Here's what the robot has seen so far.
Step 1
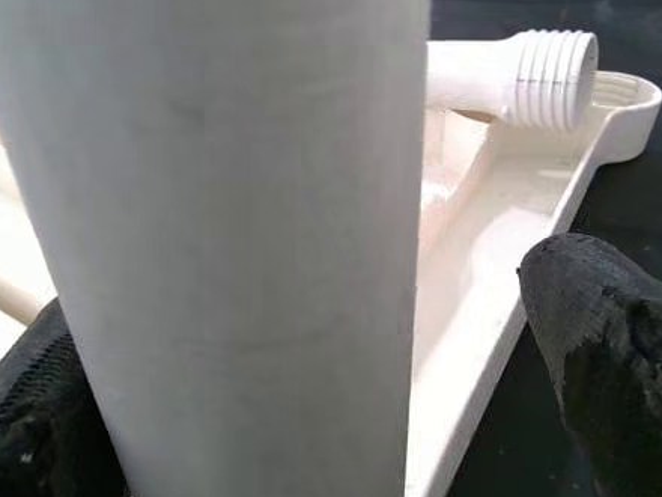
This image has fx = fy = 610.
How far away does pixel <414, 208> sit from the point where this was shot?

6.0cm

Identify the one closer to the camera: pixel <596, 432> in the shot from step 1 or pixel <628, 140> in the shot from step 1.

pixel <596, 432> in the shot from step 1

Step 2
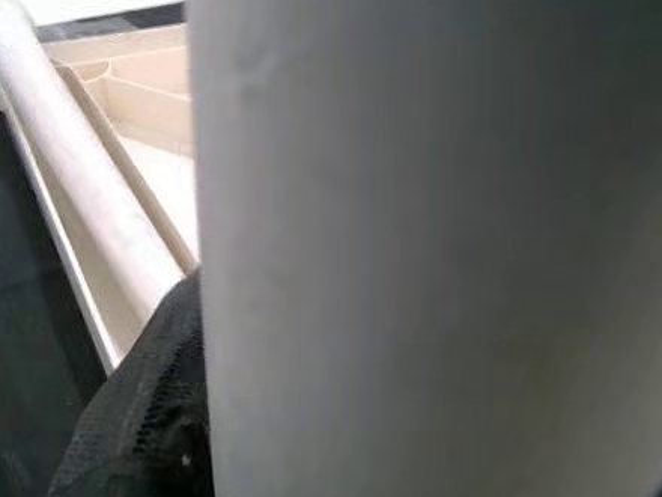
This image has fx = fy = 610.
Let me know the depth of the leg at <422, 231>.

4.7cm

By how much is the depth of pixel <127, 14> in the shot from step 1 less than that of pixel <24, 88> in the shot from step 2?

35.3cm

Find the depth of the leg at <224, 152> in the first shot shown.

4.7cm

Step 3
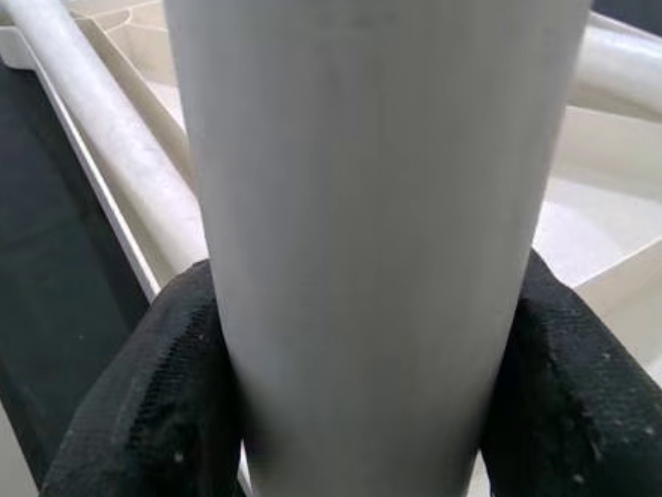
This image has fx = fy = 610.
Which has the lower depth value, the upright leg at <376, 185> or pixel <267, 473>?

the upright leg at <376, 185>

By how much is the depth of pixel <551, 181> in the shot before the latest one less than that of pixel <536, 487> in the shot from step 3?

2.6cm

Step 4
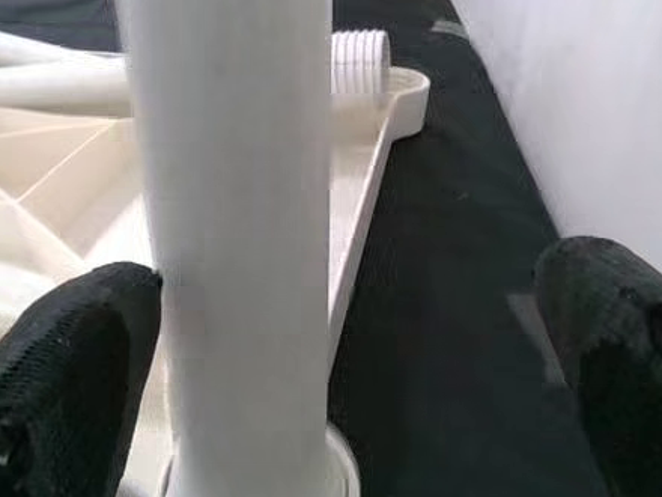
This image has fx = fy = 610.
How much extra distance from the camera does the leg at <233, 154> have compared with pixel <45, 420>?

2.5cm

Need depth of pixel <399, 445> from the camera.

23.6cm

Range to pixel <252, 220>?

9.5cm

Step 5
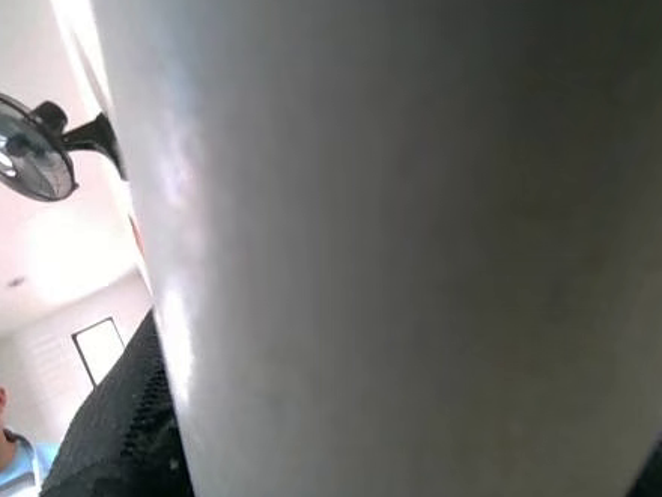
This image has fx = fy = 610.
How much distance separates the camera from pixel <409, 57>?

4.2cm

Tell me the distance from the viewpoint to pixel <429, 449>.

5.9cm

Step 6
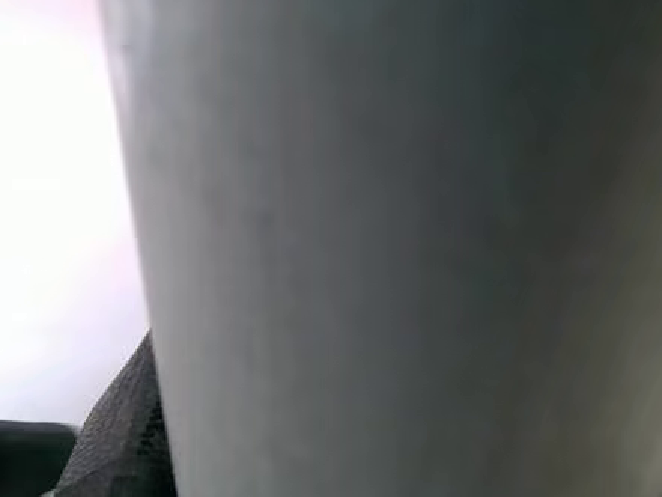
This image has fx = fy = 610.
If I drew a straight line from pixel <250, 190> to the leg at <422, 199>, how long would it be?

1.3cm

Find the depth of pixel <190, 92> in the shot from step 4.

8.5cm

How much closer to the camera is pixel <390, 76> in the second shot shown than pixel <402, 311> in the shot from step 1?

2.1cm

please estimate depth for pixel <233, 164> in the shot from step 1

4.8cm

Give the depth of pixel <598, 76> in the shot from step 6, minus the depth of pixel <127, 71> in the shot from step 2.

-44.6cm

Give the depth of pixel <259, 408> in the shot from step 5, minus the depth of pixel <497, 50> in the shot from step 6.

2.0cm

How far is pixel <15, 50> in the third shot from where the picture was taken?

47.1cm

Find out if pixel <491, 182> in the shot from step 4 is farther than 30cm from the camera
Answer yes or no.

yes

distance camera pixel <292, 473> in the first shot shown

6.3cm

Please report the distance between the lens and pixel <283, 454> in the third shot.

7.5cm

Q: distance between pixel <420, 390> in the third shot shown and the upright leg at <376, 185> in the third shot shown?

2.4cm

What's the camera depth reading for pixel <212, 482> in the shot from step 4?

12.3cm

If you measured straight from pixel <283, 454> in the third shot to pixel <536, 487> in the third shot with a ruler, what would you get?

2.8cm

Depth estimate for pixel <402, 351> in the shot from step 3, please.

6.0cm

